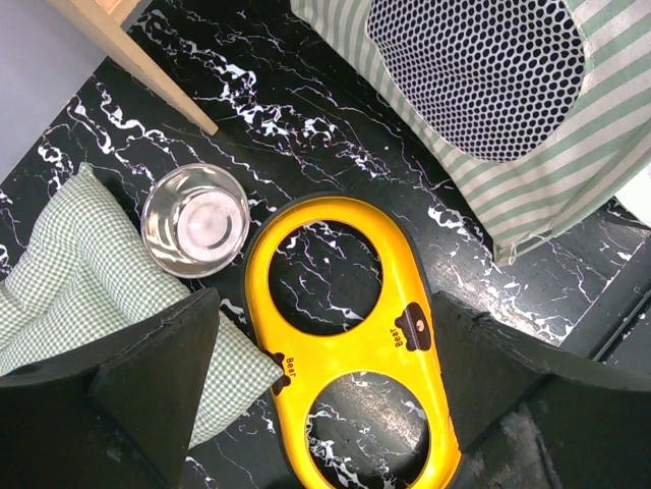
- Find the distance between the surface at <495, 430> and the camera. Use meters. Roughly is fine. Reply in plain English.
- That's 0.09 meters.
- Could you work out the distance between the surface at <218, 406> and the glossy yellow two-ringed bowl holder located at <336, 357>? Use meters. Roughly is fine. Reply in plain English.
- Around 0.14 meters.
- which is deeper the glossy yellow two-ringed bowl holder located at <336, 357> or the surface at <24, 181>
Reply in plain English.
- The surface at <24, 181> sits farther back.
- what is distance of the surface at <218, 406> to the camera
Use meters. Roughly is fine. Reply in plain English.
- It's about 0.42 meters away.
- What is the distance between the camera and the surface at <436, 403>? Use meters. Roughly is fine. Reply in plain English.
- Depth: 0.40 meters.
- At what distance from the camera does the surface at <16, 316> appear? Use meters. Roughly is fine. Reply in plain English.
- I'd say 0.48 meters.
